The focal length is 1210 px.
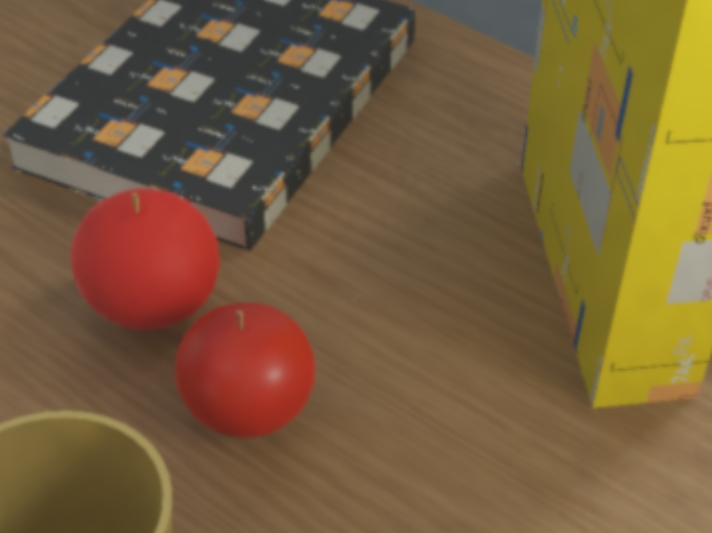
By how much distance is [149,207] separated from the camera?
60.7 centimetres

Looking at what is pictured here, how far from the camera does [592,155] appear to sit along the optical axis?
56.9 cm

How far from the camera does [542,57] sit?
0.655 meters

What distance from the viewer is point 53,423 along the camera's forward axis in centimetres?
46.5

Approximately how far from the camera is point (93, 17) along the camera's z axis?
832 millimetres

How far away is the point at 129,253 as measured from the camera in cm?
59.3

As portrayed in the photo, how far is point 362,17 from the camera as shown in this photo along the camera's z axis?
795 millimetres

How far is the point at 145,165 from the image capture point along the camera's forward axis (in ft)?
2.269
